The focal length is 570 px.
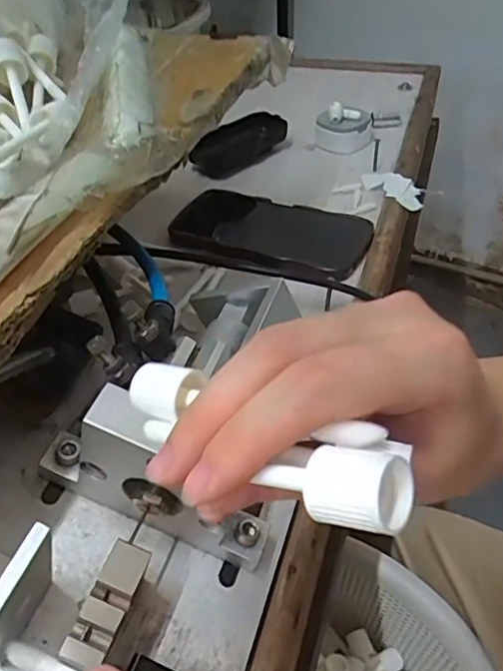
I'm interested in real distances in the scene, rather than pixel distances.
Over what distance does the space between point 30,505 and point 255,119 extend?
49.9 centimetres

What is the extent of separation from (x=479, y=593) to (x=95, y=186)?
392 millimetres

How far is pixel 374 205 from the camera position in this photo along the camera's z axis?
0.523m

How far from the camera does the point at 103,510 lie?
0.265m

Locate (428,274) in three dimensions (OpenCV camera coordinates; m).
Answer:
(0.499, -0.172, 1.604)

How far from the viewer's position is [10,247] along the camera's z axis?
0.737ft

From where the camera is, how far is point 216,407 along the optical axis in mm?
159

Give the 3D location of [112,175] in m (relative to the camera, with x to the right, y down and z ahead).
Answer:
(-0.066, -0.076, 0.269)

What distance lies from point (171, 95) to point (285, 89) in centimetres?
58.6

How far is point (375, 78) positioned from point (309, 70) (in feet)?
0.424

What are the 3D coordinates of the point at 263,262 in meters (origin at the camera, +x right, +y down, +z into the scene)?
(0.010, -0.060, 0.463)

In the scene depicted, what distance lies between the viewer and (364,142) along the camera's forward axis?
0.610 meters

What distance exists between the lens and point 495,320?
1.562 m

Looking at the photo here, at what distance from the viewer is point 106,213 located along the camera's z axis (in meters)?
0.262

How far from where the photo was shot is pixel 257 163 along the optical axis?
2.010 feet

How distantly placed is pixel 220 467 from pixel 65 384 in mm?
171

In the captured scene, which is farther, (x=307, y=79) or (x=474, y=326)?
(x=474, y=326)

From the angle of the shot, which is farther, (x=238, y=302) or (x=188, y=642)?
(x=238, y=302)

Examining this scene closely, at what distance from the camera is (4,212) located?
0.240m

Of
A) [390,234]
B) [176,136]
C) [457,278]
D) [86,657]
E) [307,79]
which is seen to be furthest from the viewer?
[457,278]

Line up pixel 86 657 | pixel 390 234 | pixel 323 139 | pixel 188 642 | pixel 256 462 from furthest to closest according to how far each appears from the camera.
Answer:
pixel 323 139
pixel 390 234
pixel 188 642
pixel 86 657
pixel 256 462

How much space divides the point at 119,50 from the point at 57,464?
262 millimetres

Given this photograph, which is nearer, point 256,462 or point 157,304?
point 256,462
